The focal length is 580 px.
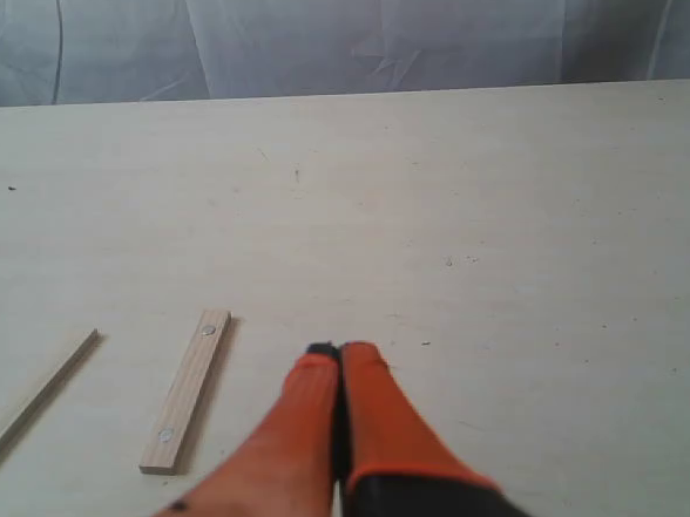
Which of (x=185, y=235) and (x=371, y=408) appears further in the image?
(x=185, y=235)

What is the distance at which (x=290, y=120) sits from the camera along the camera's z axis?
61.0 cm

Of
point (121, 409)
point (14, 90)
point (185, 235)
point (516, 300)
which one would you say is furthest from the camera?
point (14, 90)

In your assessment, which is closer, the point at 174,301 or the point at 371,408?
the point at 371,408

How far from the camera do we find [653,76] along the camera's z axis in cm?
69.7

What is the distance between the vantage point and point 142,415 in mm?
324

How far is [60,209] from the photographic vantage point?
1.641 ft

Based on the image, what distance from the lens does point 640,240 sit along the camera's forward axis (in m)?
0.41

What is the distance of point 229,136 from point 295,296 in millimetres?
264

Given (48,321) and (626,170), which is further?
(626,170)

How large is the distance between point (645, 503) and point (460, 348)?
0.384 feet

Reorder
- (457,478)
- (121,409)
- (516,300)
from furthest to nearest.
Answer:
(516,300) → (121,409) → (457,478)

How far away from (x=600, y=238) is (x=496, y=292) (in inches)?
3.86

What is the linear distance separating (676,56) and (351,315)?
1.854 ft

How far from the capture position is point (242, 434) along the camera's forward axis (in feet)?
1.02

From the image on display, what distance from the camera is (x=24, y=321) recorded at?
0.39 metres

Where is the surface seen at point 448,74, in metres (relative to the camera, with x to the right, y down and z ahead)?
(0.131, -0.233, 0.723)

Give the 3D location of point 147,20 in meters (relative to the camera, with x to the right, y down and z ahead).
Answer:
(-0.250, -0.301, 0.722)

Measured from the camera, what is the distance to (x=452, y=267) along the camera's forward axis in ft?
1.32

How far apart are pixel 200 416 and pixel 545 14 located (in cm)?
59.1

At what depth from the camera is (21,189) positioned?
1.746 ft

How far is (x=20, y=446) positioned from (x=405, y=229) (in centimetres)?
28.1

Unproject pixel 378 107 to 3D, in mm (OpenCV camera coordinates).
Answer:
(36, -165, 622)
